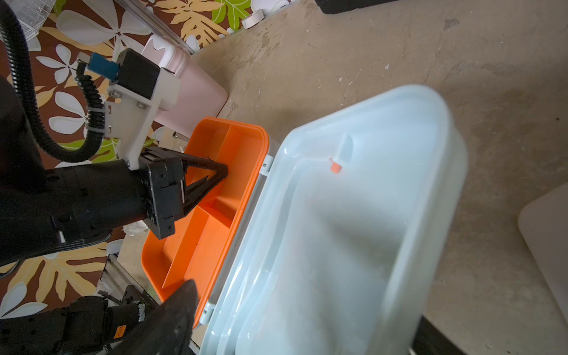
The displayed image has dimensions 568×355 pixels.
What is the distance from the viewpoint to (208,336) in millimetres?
183

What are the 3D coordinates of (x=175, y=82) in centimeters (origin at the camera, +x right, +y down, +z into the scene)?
(-10.2, -8.3, 18.9)

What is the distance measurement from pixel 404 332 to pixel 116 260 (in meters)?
0.808

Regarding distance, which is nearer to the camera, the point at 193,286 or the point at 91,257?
the point at 193,286

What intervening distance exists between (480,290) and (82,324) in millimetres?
590

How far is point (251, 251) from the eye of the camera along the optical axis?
0.607 feet

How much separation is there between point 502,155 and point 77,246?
39.9 centimetres

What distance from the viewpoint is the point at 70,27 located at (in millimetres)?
547

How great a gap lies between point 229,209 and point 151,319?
0.191 m

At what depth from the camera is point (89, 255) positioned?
60.8 centimetres

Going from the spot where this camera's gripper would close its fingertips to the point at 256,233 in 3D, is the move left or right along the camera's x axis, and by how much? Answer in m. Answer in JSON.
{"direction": "left", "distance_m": 0.024}

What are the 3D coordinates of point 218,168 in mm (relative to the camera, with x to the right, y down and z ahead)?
(-79, -10, 247)

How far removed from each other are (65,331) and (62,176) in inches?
14.45

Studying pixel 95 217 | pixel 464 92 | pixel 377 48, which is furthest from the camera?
pixel 377 48

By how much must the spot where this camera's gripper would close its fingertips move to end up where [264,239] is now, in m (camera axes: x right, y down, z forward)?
(-0.017, 0.003, 0.089)

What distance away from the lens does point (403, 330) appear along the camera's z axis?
70mm

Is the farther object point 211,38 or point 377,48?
point 211,38

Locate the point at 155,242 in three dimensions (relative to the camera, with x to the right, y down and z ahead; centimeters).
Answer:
(-19.8, 9.5, 31.1)

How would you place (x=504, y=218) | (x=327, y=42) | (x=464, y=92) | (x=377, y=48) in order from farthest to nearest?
(x=327, y=42), (x=377, y=48), (x=464, y=92), (x=504, y=218)

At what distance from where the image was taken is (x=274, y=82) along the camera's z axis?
43.6 cm

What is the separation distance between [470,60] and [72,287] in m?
1.008

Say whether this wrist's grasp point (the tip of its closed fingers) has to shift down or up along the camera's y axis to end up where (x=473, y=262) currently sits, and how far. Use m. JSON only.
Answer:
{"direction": "down", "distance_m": 0.028}

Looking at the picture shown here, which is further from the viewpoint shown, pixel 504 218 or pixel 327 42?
pixel 327 42

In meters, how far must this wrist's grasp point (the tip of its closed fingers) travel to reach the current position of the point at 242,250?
0.098

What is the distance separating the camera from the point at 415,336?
0.066m

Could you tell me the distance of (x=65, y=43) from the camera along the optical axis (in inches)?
21.29

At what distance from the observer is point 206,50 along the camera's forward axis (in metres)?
0.690
